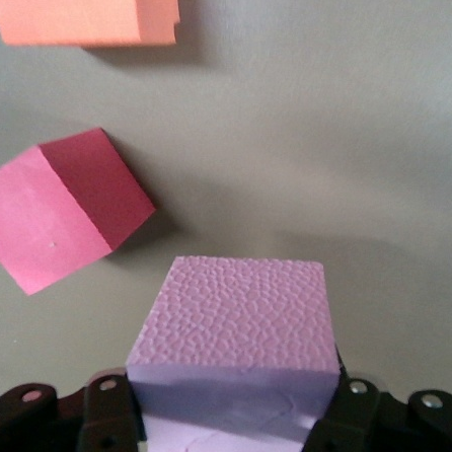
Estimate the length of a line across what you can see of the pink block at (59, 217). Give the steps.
True size ≈ 5.8 cm
Endpoints: (19, 156), (89, 261)
Size in the image = √((89 − 19)² + (261 − 156)²) = 126 px
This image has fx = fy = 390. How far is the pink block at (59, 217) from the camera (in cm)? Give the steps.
Distance = focal length × true size / size in the image = 390 × 5.8 / 126 = 18.0 cm
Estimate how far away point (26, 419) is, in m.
0.097
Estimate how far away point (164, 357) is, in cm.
11.2
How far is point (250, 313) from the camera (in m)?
0.129
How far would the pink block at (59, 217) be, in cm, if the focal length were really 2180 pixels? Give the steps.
Distance = focal length × true size / size in the image = 2180 × 5.8 / 126 = 100.3 cm
